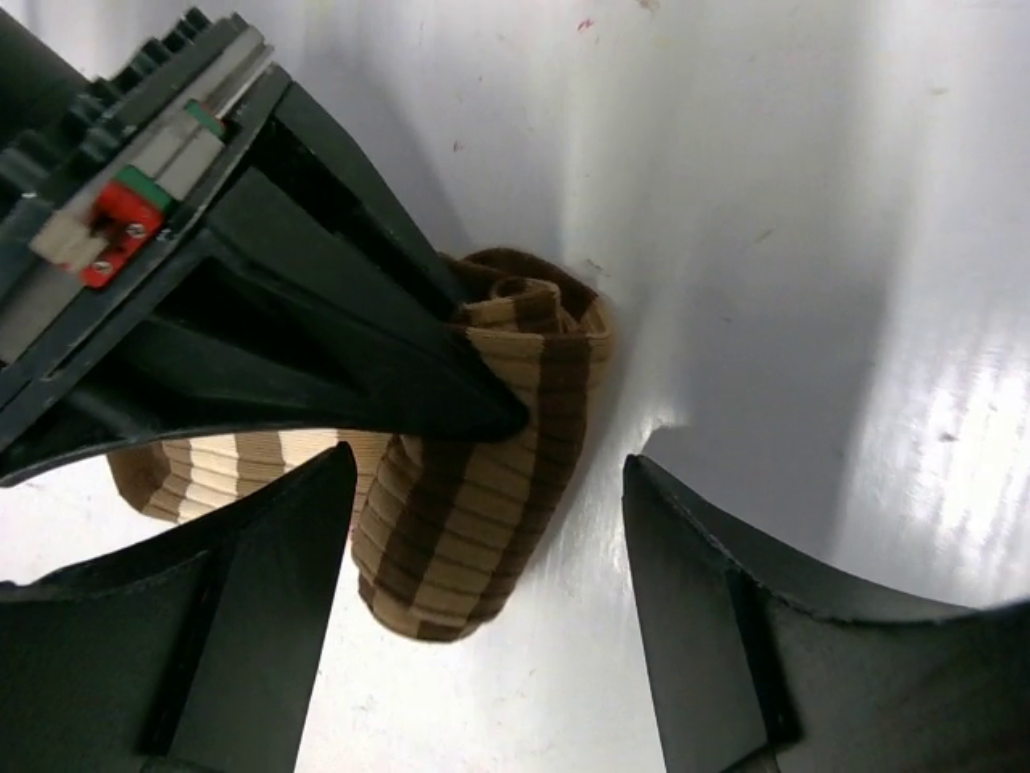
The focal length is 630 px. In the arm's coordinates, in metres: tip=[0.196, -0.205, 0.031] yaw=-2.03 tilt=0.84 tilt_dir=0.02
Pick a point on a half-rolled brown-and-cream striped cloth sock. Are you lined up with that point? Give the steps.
Half-rolled brown-and-cream striped cloth sock: pixel (483, 532)
Where the gripper would land, going straight down: (487, 465)
Gap right in the image ≈ 0.000 m
Gap up in the image ≈ -0.016 m
Image right, in the arm's axes = (cos(yaw), sin(yaw)) = (cos(-2.03), sin(-2.03)) = (-0.443, -0.896)
Image up, in the arm's axes = (-sin(yaw), cos(yaw)) = (0.896, -0.443)
Move = gap right × image right + gap up × image up = 0.000 × (-0.443, -0.896) + (-0.016) × (0.896, -0.443) = (-0.014, 0.007) m
Goal = tip + move = (0.196, -0.205) + (-0.014, 0.007) = (0.182, -0.198) m
Distance to move = √((-0.014)² + 0.007²) = 0.016 m
Lined up (within 0.02 m)? 0.016 < 0.02, so yes
